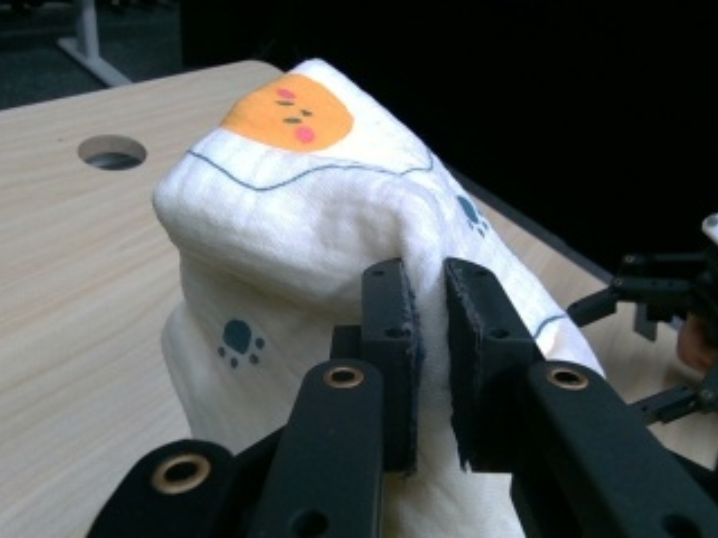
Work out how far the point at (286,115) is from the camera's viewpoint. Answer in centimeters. 14.6
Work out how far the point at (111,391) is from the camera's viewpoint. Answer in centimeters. 26.8
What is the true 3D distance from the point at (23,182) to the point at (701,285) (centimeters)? 47.0
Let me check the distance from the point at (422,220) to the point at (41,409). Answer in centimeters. 24.1
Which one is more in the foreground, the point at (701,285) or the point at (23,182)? point at (701,285)
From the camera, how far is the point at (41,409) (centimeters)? 25.2
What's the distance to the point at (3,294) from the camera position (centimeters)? 29.0
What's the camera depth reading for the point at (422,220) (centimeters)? 10.6
